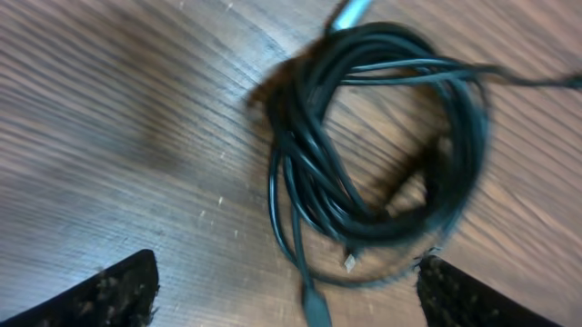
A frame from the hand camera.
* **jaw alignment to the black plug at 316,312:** Right by 1.5 centimetres, down by 8.2 centimetres
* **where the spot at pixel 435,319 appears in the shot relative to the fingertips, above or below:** Below
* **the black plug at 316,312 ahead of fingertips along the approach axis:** 4.6 centimetres
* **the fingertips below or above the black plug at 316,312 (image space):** Above
